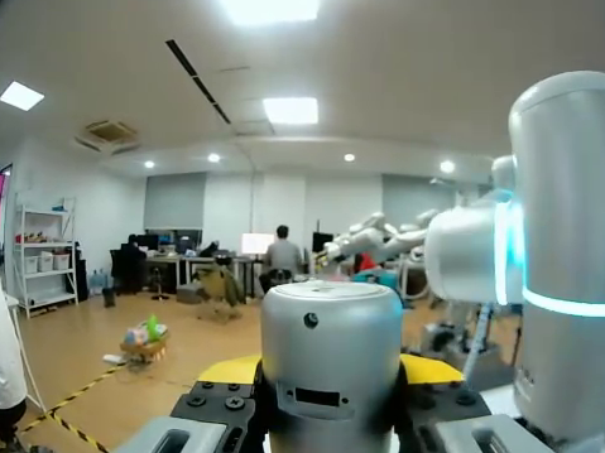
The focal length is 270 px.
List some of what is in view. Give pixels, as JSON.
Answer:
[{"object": "grey cylindrical probe", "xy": [331, 409]}]

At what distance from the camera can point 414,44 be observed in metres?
1.625

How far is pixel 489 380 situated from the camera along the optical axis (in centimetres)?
43.7

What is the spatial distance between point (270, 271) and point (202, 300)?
1.258m

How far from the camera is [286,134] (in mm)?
3735

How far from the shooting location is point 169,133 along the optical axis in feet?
11.290

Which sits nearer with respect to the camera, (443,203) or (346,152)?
(346,152)

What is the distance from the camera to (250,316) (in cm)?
365.0

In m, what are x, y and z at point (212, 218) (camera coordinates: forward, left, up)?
(5.005, 1.745, 0.160)

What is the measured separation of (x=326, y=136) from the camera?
148.49 inches

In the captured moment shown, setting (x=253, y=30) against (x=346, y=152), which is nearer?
(x=253, y=30)

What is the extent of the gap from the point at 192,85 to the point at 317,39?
4.444 feet

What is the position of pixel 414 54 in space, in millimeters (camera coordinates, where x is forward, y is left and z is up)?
(1757, -877, 1464)

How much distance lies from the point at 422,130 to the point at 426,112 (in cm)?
51.3

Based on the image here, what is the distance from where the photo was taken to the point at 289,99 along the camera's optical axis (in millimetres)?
2733

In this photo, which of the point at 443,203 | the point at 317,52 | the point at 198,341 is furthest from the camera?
the point at 443,203

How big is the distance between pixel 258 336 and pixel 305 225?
98.09 inches

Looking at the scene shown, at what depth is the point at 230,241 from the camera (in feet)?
16.296
